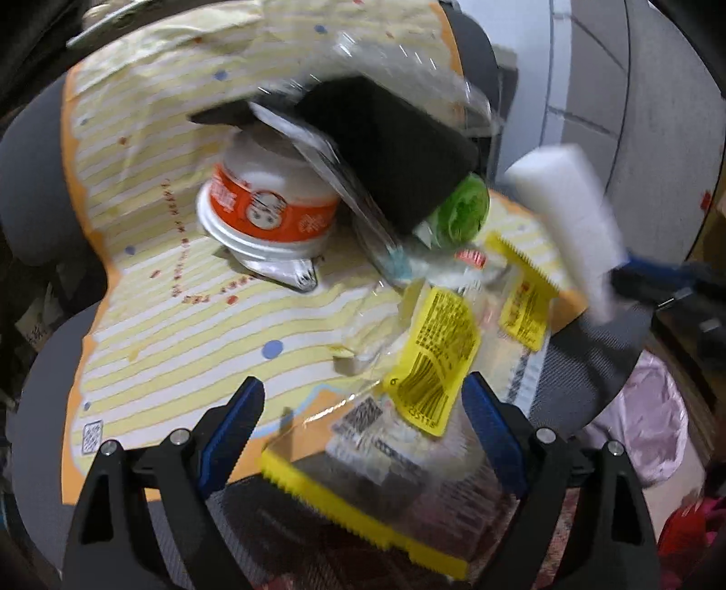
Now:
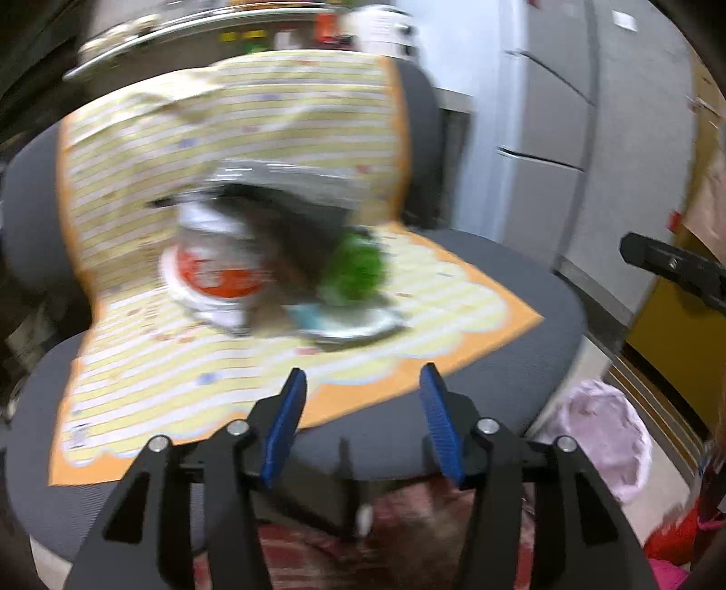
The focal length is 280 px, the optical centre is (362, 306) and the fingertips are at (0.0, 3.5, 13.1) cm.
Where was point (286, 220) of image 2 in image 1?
[383, 134]
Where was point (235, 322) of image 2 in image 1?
[298, 273]
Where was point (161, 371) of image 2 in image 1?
[200, 342]
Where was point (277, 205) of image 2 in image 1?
[378, 112]
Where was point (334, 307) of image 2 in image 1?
[429, 251]
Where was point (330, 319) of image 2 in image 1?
[426, 266]
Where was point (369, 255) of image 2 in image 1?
[475, 190]
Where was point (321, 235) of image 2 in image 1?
[453, 151]
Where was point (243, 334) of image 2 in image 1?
[311, 288]
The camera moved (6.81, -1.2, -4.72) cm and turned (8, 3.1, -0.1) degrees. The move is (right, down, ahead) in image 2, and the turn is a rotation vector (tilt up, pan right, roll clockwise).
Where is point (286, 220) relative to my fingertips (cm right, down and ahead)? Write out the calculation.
Match in image 1: (383, 134)
Lens distortion: too large to triangulate
Estimated depth ~ 20.9 cm
Right of the camera ~ -6.0 cm
Down from the camera ~ -6.8 cm
Offset = (right, down, depth) - fingertips = (-6.0, -6.8, 20.9) - (0.0, 3.5, 13.1) = (-6.0, -10.3, 7.8) cm
Would the fingertips close on that exact spot? no
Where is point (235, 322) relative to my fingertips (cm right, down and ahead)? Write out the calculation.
Match in image 1: (298, 273)
Lens distortion: too large to triangulate
Estimated depth ~ 26.9 cm
Right of the camera ~ -13.1 cm
Down from the camera ~ 1.6 cm
Offset = (right, down, depth) - fingertips = (-13.1, 1.6, 26.9) - (0.0, 3.5, 13.1) = (-13.1, -1.9, 13.8) cm
Would the fingertips close on that exact spot? no
